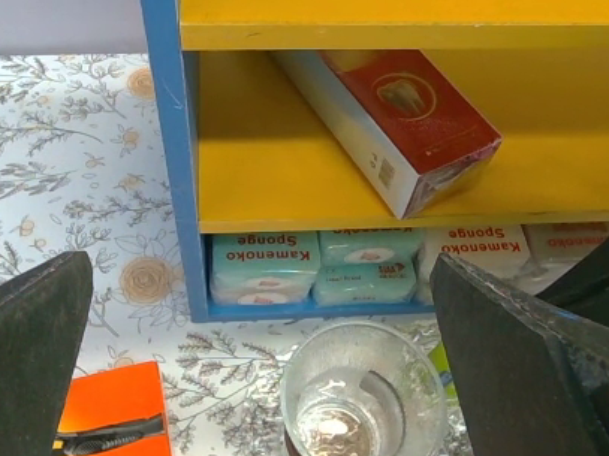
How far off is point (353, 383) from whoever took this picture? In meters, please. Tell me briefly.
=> Point (353, 383) sits 0.361 meters from the camera.
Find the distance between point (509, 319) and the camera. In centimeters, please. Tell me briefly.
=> The distance between the lens and point (509, 319) is 10.8 centimeters.
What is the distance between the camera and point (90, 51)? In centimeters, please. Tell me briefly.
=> From the lens, point (90, 51) is about 54.8 centimeters away.
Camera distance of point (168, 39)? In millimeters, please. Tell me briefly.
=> The range from the camera to point (168, 39) is 195 millimeters.
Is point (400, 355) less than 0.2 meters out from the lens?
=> no
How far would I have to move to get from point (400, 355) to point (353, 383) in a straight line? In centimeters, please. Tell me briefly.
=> Between point (400, 355) and point (353, 383), the distance is 5.0 centimeters.
